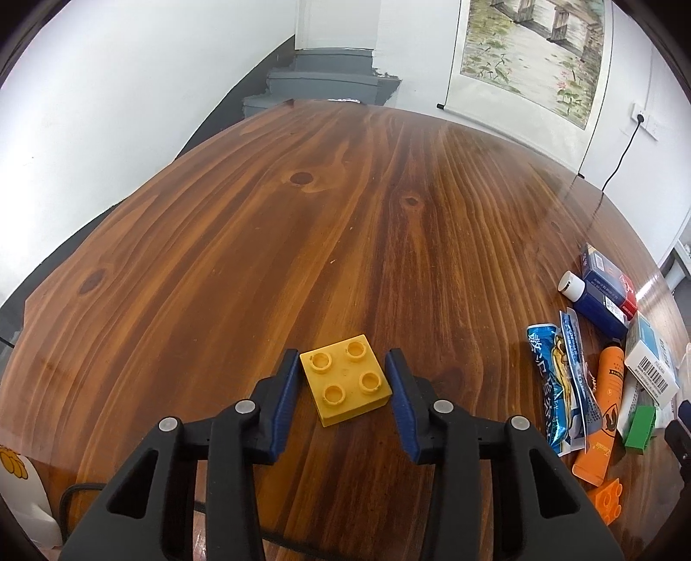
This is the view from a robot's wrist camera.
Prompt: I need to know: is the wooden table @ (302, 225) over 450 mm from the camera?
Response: No.

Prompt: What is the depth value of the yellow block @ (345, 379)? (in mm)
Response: 103 mm.

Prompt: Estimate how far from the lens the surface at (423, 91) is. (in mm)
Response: 1041 mm.

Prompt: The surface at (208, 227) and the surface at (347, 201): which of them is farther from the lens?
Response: The surface at (347, 201).

